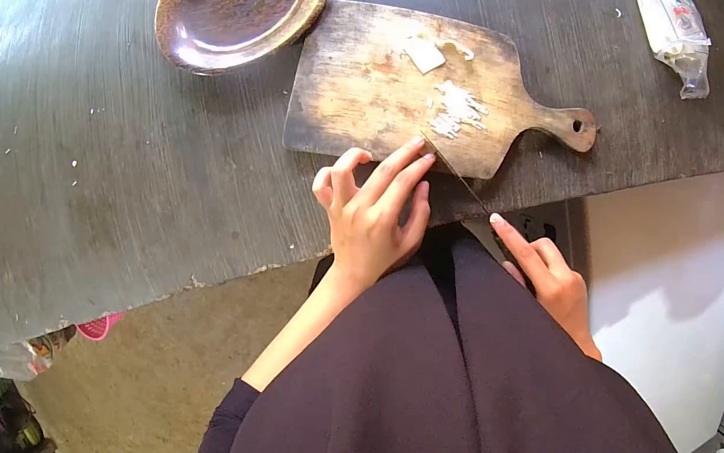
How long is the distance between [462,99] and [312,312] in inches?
10.05

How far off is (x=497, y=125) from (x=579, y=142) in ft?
0.321

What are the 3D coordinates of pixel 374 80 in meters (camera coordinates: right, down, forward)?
(0.008, -0.140, 0.328)

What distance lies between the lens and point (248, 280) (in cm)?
137.8

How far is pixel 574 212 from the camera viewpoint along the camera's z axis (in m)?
0.491

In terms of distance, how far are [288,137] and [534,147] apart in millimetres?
253

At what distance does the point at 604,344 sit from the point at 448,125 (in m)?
0.461

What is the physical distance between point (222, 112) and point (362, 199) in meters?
0.184

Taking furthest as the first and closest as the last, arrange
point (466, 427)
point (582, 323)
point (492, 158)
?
point (492, 158), point (582, 323), point (466, 427)

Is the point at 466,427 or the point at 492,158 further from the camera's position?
the point at 492,158

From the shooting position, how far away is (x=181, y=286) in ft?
1.244

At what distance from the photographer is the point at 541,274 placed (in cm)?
28.5

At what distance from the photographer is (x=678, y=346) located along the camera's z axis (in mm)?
480

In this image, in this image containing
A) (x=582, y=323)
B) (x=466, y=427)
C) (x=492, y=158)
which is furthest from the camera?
(x=492, y=158)

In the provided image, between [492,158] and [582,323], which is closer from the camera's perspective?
[582,323]

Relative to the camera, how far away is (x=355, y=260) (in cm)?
33.3

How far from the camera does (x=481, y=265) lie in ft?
1.029

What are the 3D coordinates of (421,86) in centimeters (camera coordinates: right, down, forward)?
(5.3, -13.6, 33.0)

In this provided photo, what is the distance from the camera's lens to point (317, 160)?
1.166 ft

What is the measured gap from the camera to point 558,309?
0.905 ft

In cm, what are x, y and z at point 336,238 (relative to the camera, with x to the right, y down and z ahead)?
(-2.4, 1.1, 34.2)

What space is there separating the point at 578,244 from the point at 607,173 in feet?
0.566
